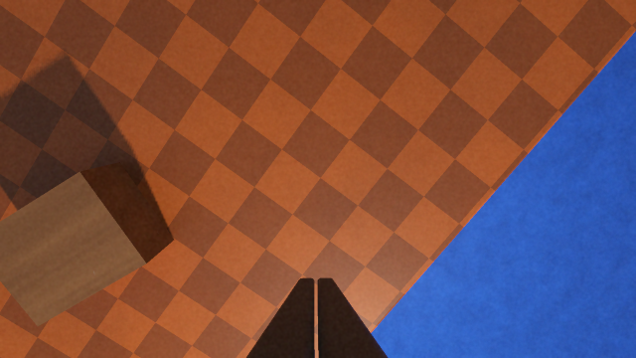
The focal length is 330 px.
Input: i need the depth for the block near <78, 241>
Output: The block near <78, 241> sits about 15.6 centimetres away.
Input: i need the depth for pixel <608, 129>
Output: Pixel <608, 129> sits about 103.4 centimetres away.
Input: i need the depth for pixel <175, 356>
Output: Pixel <175, 356> sits about 20.2 centimetres away.
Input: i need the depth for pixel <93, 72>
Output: Pixel <93, 72> sits about 17.1 centimetres away.
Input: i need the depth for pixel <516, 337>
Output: Pixel <516, 337> sits about 117.3 centimetres away.
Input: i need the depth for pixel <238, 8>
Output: Pixel <238, 8> sits about 16.5 centimetres away.
